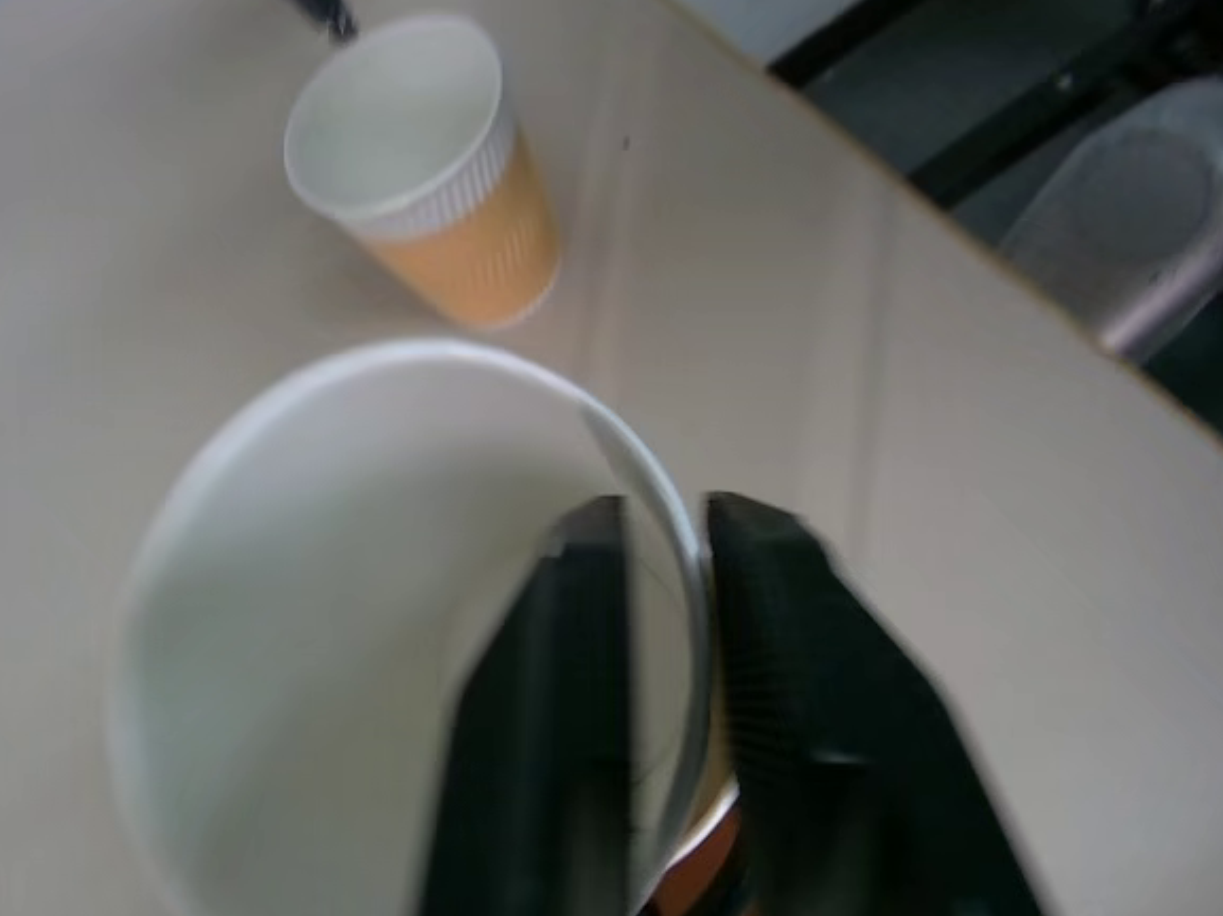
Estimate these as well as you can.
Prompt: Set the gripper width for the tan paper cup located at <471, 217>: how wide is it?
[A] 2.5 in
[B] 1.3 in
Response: [A]

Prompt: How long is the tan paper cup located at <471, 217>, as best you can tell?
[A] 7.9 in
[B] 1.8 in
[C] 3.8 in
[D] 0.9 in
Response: [C]

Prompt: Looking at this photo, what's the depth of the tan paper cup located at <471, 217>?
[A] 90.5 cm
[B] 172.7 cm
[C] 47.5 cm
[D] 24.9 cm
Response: [D]

